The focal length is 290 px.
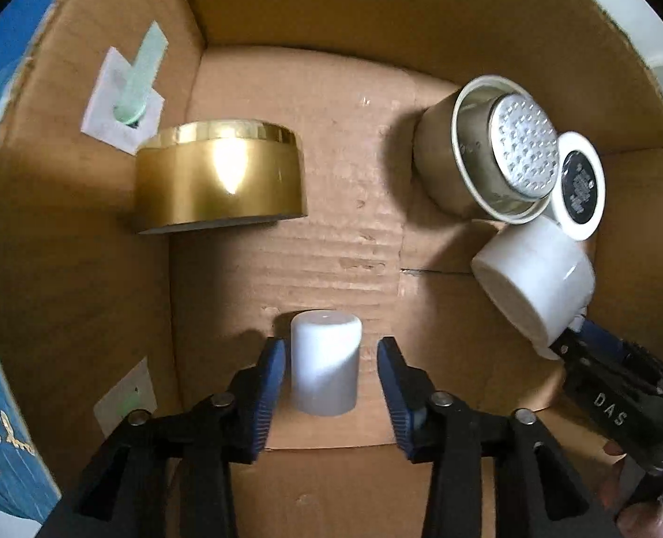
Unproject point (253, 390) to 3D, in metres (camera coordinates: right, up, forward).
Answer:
(-0.025, -0.039, 0.084)

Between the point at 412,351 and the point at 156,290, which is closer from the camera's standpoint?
the point at 156,290

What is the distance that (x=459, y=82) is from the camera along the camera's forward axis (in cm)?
13.5

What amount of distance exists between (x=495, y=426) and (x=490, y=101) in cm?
12.6

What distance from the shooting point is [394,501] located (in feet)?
0.397

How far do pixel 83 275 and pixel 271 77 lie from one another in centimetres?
12.4

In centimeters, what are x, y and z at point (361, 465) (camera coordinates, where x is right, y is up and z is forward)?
(1.8, -12.4, 15.1)

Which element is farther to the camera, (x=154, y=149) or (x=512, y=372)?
(x=512, y=372)

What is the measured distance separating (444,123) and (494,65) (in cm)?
6.1

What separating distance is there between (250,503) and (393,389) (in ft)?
0.363

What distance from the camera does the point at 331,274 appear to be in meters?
0.147

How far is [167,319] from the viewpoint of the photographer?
0.132 metres

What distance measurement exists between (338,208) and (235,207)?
0.226 feet

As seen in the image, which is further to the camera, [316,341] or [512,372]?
[512,372]

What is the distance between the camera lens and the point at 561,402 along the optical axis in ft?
0.629

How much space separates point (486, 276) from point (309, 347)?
0.091 metres

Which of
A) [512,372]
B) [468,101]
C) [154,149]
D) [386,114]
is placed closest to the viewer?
[154,149]

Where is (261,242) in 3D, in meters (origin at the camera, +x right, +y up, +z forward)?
(-0.034, 0.013, 0.139)

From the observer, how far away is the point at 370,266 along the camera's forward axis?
0.492ft

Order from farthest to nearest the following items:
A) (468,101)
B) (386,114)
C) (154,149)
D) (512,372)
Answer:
(512,372) > (386,114) > (468,101) > (154,149)

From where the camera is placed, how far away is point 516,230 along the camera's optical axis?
11.7 centimetres

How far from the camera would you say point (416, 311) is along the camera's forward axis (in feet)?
0.520

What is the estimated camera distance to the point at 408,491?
0.420 ft
